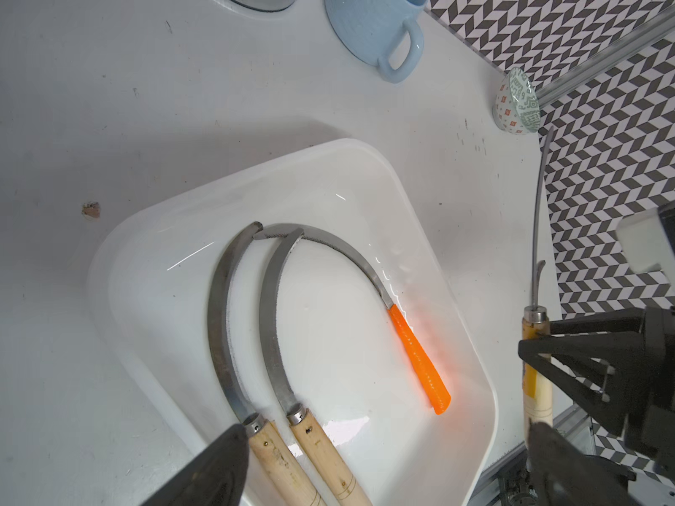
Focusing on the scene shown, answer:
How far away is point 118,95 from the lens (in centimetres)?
24.9

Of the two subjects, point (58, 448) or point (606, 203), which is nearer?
point (58, 448)

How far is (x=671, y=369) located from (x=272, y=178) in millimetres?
293

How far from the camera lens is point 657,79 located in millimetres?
522

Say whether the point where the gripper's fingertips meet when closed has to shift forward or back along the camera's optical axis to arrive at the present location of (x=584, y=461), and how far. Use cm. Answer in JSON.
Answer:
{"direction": "back", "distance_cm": 2.9}

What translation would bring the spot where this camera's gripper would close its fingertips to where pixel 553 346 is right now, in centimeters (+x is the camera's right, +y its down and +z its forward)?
(15.3, 1.2, 10.5)

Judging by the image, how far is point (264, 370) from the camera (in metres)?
0.262

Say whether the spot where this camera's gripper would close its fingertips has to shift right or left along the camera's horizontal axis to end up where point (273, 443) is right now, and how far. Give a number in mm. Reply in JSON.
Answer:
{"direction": "left", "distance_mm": 65}

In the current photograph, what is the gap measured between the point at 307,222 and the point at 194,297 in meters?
0.123

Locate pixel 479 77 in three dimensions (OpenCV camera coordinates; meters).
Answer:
(0.283, -0.325, 0.549)

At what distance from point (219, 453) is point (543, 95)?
92.2cm

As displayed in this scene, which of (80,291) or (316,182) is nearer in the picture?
(80,291)

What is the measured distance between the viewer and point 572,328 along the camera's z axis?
0.683ft

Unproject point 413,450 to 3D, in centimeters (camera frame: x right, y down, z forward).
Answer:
(9.3, 22.6, 32.4)

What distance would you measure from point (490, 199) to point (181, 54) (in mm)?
488

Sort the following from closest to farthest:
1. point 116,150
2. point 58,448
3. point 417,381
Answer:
point 58,448, point 116,150, point 417,381

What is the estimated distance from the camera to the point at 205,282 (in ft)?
0.830

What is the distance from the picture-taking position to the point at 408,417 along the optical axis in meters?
0.334

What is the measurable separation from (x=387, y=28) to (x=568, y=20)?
1.517 feet

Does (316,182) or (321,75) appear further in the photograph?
(321,75)

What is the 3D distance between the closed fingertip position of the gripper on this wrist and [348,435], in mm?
235

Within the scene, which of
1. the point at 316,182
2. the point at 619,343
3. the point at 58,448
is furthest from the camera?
the point at 316,182

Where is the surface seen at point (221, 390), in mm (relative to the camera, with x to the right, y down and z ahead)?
(-94, 108, 243)

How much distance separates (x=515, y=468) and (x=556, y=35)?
766 mm

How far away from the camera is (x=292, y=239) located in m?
0.292

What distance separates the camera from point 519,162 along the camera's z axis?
592 mm

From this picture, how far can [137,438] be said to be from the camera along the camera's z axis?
0.215m
